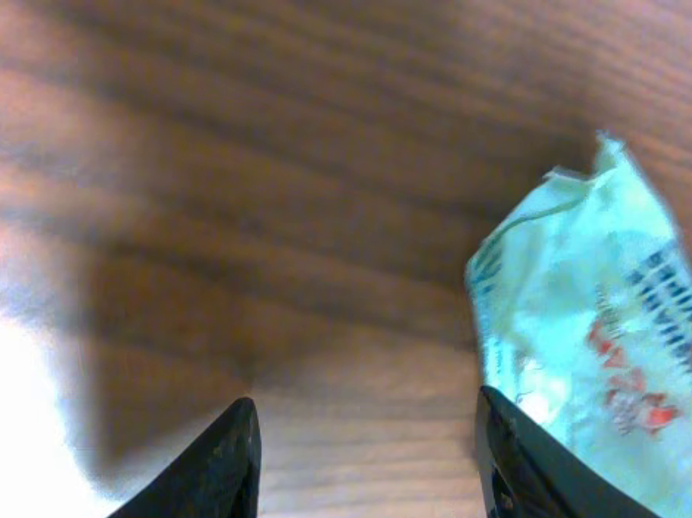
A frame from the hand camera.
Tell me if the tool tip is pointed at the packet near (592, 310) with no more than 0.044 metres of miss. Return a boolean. false
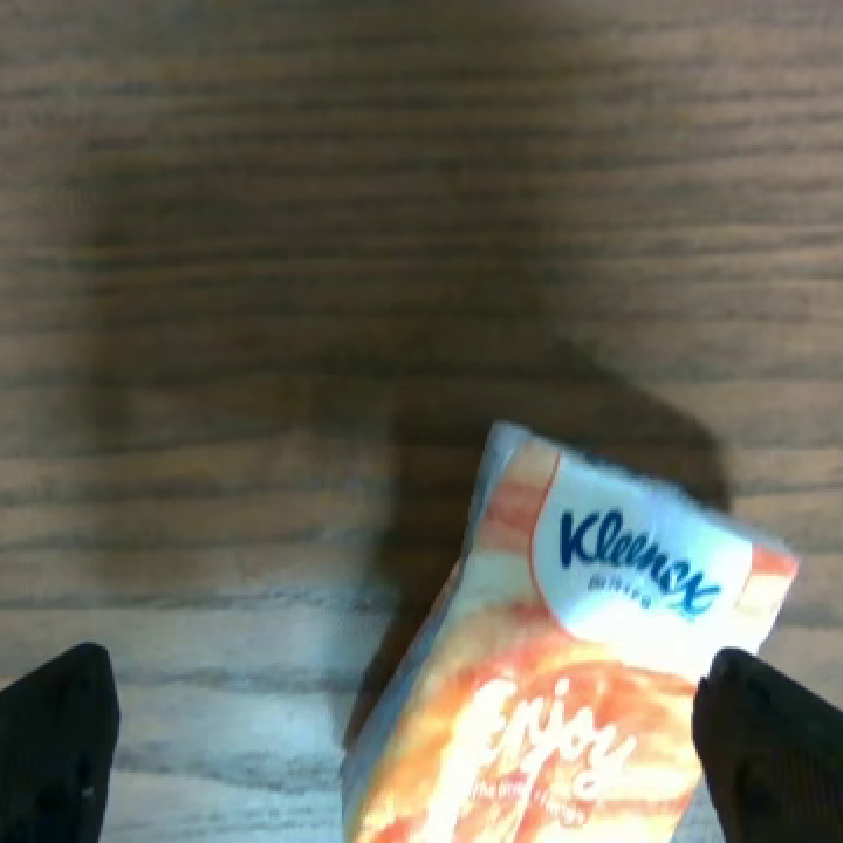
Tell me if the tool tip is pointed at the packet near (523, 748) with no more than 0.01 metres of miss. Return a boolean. false
